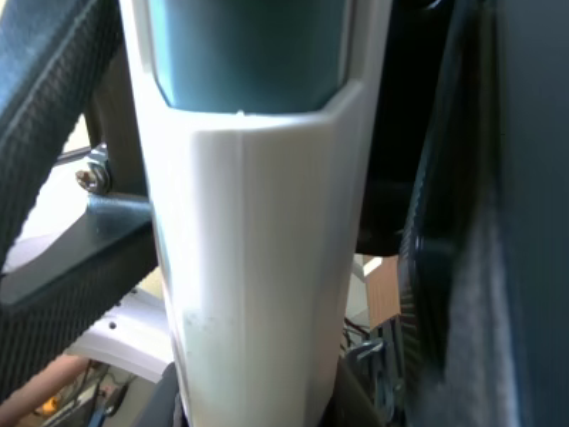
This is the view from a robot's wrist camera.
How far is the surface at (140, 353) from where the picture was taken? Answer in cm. 35.1
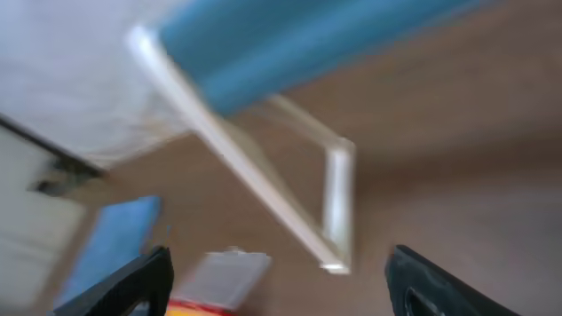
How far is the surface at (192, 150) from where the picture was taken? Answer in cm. 76.4
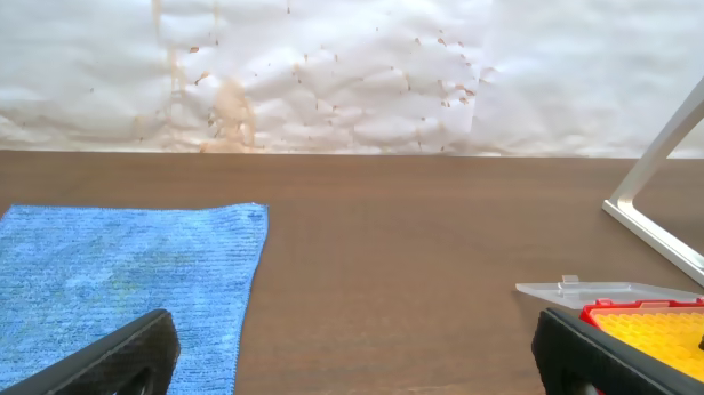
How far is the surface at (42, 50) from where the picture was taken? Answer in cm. 50.3
